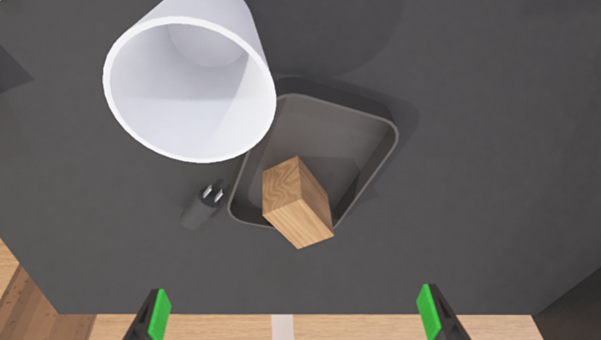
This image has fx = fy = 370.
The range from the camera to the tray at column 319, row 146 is 35.4 cm.
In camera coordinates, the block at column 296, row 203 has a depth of 32.4 cm.
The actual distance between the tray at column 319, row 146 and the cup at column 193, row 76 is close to 13.4 cm.
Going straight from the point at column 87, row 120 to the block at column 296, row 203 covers 19.7 cm.
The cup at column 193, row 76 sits 27.5 cm from the camera.
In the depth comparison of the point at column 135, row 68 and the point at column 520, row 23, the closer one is the point at column 135, row 68.
